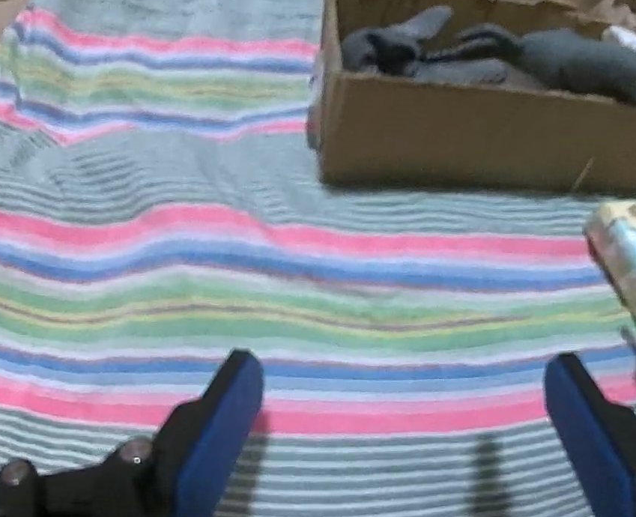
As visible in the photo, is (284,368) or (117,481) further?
(284,368)

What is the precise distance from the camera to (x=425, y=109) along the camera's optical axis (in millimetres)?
188

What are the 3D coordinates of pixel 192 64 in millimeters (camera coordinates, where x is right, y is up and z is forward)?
(-91, 132, 292)

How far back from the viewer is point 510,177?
0.736 ft

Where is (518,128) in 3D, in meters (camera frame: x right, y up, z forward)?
(0.093, 0.061, 0.194)

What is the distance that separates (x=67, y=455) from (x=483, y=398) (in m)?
0.167

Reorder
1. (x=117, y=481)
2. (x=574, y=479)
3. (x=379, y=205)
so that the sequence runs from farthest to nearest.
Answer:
(x=379, y=205) > (x=574, y=479) > (x=117, y=481)

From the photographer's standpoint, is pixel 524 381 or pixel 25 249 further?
pixel 25 249

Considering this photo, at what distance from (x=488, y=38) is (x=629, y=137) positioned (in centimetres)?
9.6

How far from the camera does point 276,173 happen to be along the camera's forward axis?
22.7 cm

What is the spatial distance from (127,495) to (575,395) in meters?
0.096

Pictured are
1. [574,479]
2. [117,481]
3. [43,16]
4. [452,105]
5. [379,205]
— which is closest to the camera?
[117,481]

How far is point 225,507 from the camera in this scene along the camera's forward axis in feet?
0.450

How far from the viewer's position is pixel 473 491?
144 millimetres

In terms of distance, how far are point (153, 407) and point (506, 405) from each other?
133 millimetres

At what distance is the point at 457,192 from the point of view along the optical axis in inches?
8.84

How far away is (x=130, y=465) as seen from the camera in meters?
0.077

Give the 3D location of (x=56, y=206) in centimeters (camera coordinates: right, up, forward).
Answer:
(-13.9, 2.5, 21.3)

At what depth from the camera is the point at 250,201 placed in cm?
21.1

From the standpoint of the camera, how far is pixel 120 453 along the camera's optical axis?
80mm

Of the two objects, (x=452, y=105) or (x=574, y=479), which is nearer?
(x=574, y=479)

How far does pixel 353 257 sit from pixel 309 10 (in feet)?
0.754

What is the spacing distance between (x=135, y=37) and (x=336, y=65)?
0.200m
